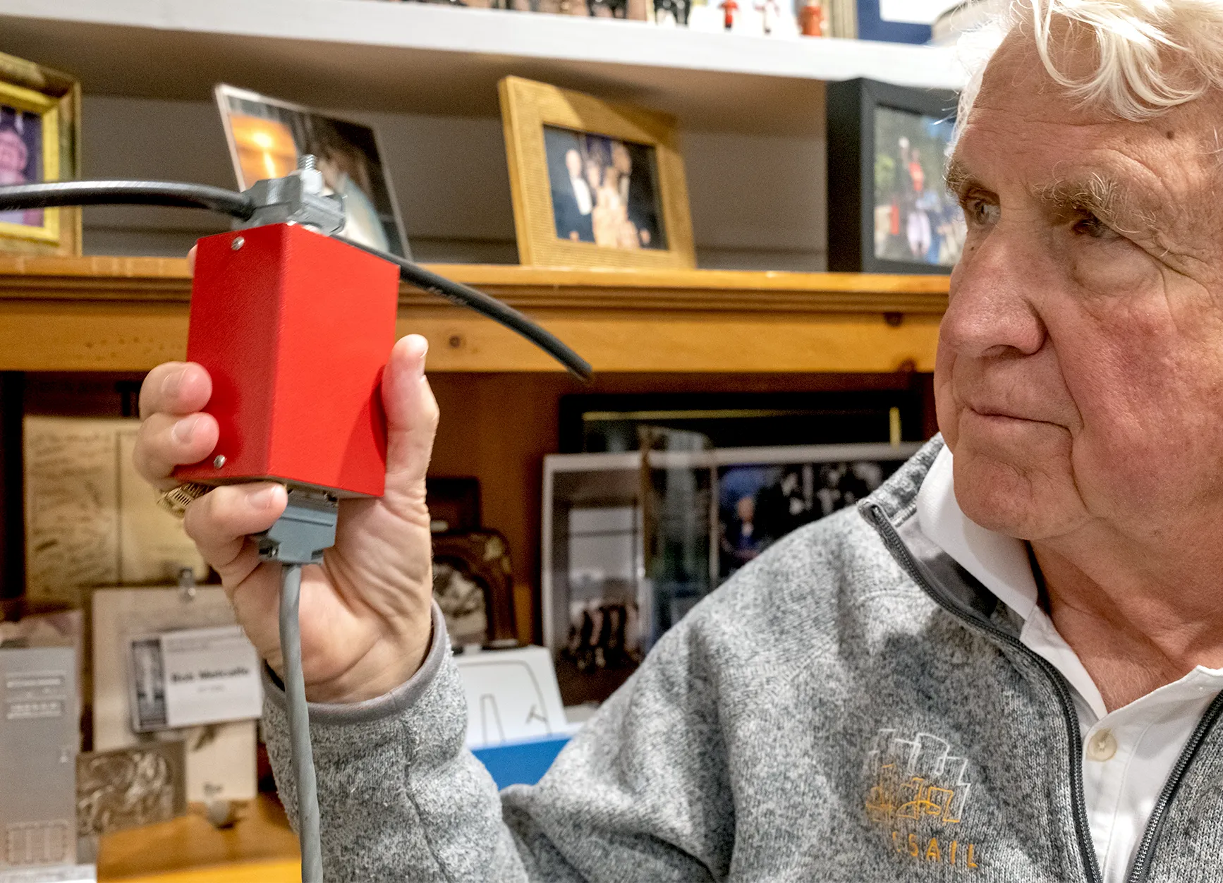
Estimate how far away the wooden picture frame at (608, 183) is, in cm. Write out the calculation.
Edges: (508, 168), (684, 168)
Actual size: about 19.2 cm
Size in the image = 684 - 508 = 176 px
Focal length: about 1110 px
Distance = focal length * actual size / size in the image = 1110 * 19.2 / 176 = 121.1 cm
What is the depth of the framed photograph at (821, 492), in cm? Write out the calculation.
Edges: (717, 563), (919, 445)
Actual size: about 30.6 cm
Size in the image = sqrt((919 - 717)^2 + (563 - 445)^2) = 234 px
Distance = focal length * actual size / size in the image = 1110 * 30.6 / 234 = 145.2 cm
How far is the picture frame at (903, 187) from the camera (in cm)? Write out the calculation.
Edges: (892, 84), (893, 273)
Actual size: about 21.5 cm
Size in the image = sqrt((893 - 892)^2 + (273 - 84)^2) = 189 px
Distance = focal length * actual size / size in the image = 1110 * 21.5 / 189 = 126.3 cm
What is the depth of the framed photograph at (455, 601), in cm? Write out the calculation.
Edges: (474, 530), (484, 647)
Actual size: about 14.0 cm
Size in the image = sqrt((484 - 474)^2 + (647 - 530)^2) = 117 px
Distance = focal length * actual size / size in the image = 1110 * 14.0 / 117 = 132.8 cm
